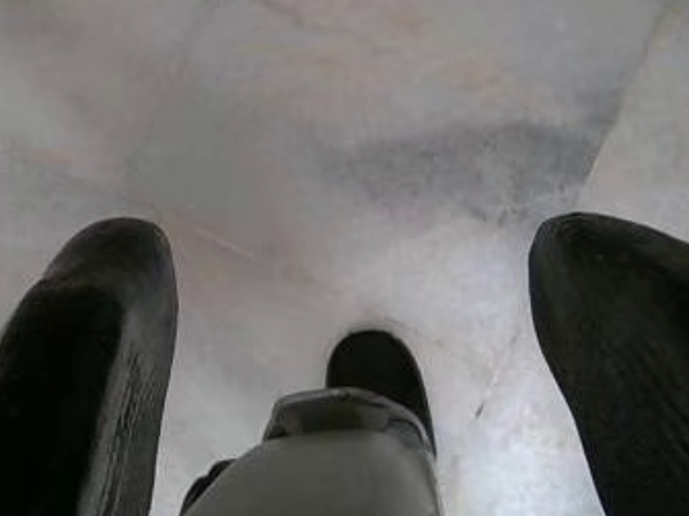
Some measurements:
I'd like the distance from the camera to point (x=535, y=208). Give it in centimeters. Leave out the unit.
64.1
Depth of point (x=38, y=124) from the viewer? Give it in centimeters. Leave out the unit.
65.2
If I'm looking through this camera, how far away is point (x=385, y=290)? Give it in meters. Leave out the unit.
0.638
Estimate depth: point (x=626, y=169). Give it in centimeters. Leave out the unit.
64.3
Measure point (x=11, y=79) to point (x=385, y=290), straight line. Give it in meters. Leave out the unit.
0.355
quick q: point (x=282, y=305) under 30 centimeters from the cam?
No
